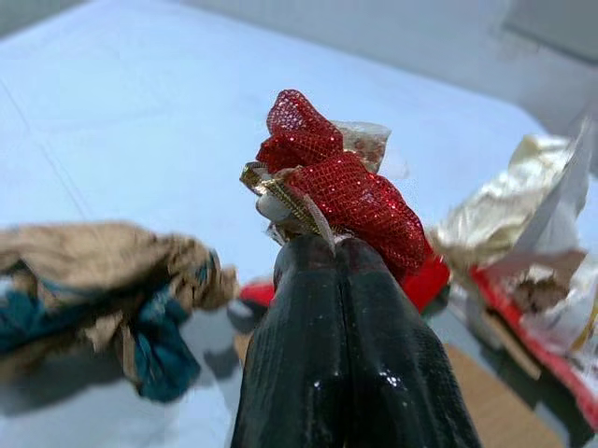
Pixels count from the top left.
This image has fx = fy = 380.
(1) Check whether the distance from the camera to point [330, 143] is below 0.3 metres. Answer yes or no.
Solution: yes
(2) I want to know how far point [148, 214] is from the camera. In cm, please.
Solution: roughly 23.4 centimetres
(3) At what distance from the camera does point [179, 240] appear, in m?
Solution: roughly 0.161 metres
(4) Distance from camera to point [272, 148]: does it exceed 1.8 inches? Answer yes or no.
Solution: yes
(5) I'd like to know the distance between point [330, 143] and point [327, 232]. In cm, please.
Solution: roughly 2.9 centimetres
